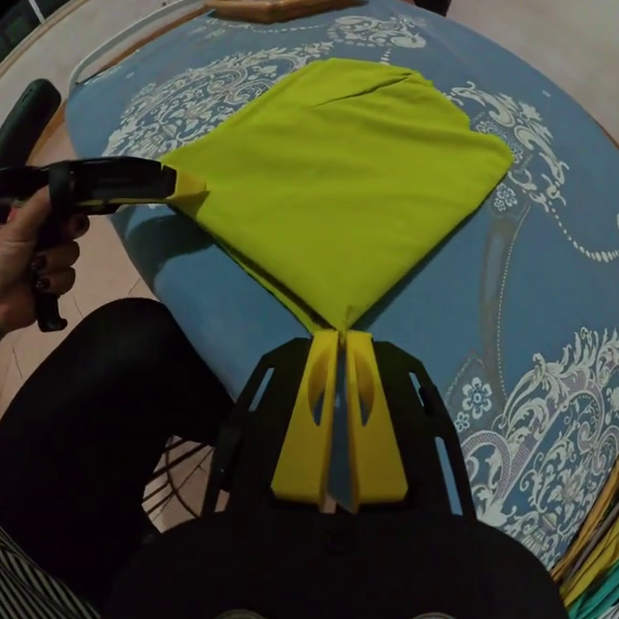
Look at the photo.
Is the point at (357, 284) nearer to the point the photo was taken from than the point at (165, 298)? Yes or no? Yes
Estimate the distance that separates the point at (176, 157) and the point at (357, 284). In meters, please. No need to be exact. 0.35
Depth of the point at (487, 455) from the viewer? In meters, please. No need to be exact. 0.25
what is distance of the point at (387, 255) to the camera
In meters, please. No need to be exact. 0.30
is the point at (522, 352) more distant from the lens than the point at (176, 157)
Yes or no? No
Does the point at (172, 323) fall at a range of less than 0.2 m from the camera? Yes or no? No
Distance from the point at (172, 323) to the point at (487, 455)? In meters, please. No need to be exact. 0.45
